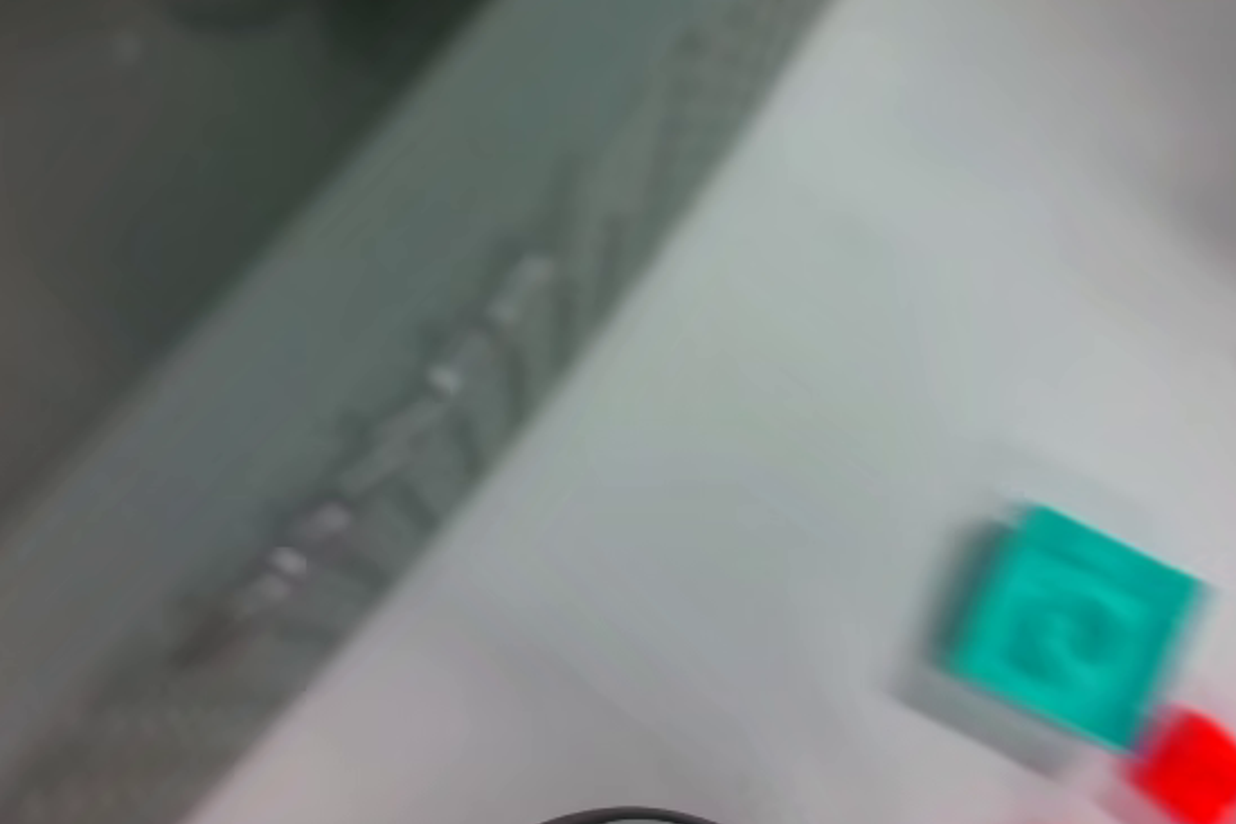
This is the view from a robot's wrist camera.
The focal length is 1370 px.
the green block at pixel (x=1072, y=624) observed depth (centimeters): 23
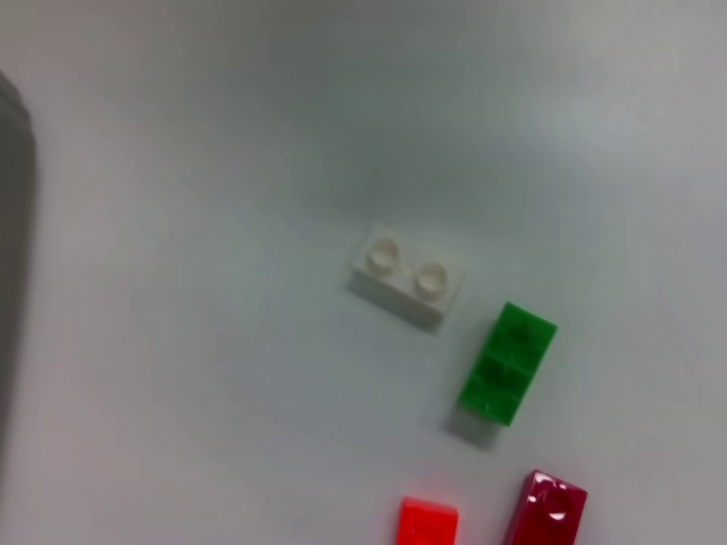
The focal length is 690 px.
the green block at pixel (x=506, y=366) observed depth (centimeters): 20
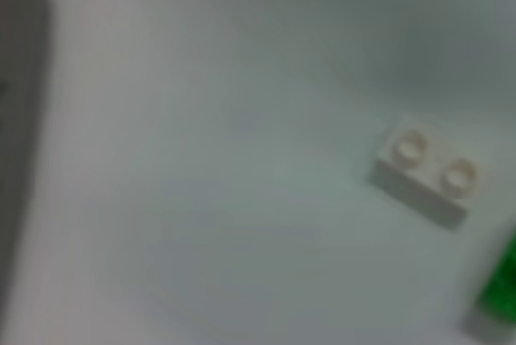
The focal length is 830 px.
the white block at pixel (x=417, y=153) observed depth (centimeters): 24
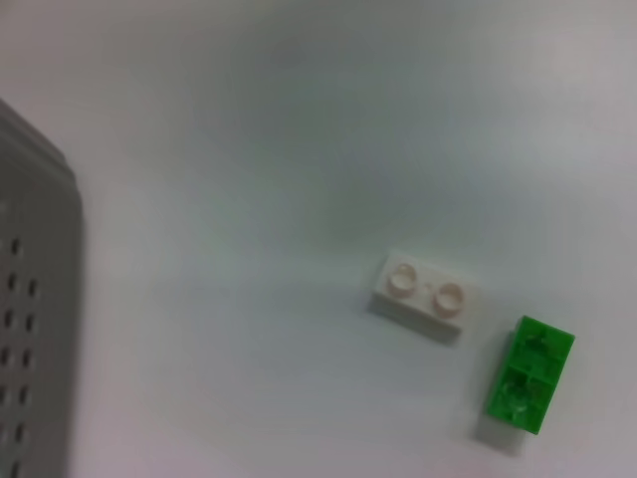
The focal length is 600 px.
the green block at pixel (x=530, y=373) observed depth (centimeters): 18
